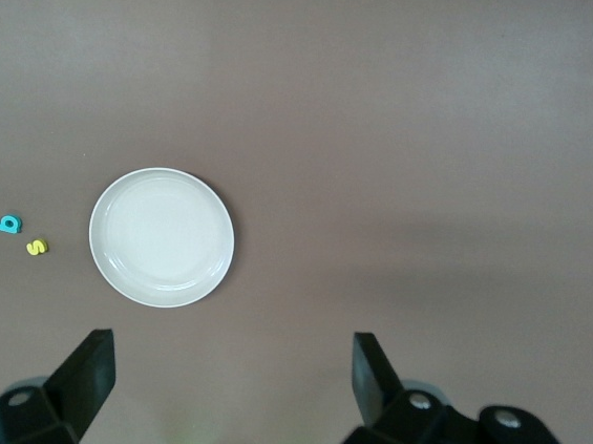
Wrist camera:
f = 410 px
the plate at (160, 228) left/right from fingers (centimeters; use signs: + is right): -13.2
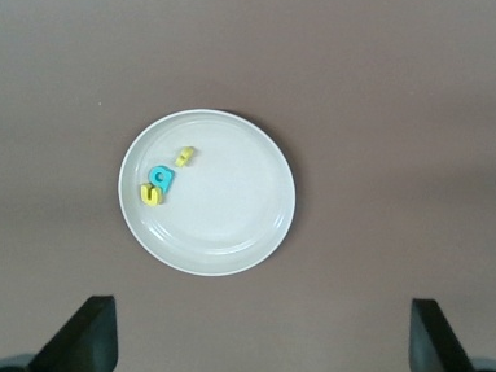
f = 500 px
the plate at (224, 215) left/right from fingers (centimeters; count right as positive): -7.5
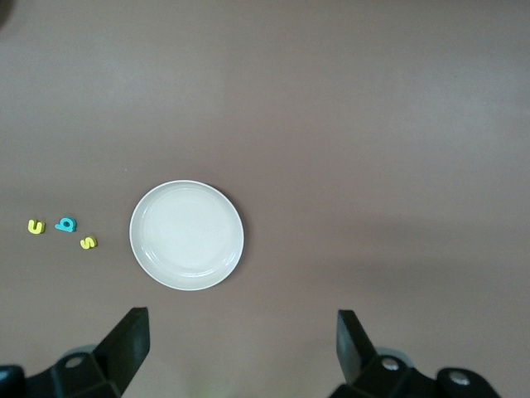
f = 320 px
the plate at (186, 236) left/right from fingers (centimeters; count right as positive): -13.0
